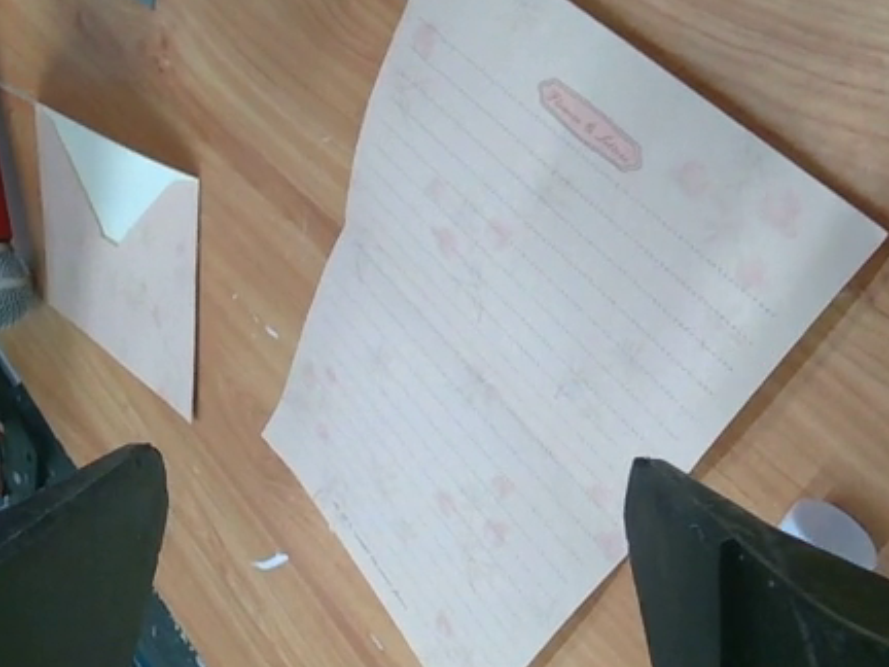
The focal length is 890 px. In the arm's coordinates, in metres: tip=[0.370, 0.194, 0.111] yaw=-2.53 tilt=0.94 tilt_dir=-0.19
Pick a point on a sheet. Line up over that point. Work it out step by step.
Sheet: at (591, 262)
Spot straight below the gripper: (672, 363)
Gap right in the picture ≈ -0.025 m
Gap up in the picture ≈ 0.021 m
Picture right, in the arm's axes = (cos(yaw), sin(yaw)) = (cos(-2.53), sin(-2.53)) = (-0.819, -0.574)
Picture up, in the arm's axes = (-sin(yaw), cos(yaw)) = (0.574, -0.819)
Move = gap right * picture right + gap up * picture up = -0.025 * (-0.819, -0.574) + 0.021 * (0.574, -0.819) = (0.033, -0.003) m
New position = tip + move = (0.370, 0.194) + (0.033, -0.003) = (0.403, 0.191) m
Distance to move = sqrt(0.033^2 + (-0.003)^2) = 0.033 m
Lined up before moving (within 0.02 m)? 0.033 >= 0.02, so no
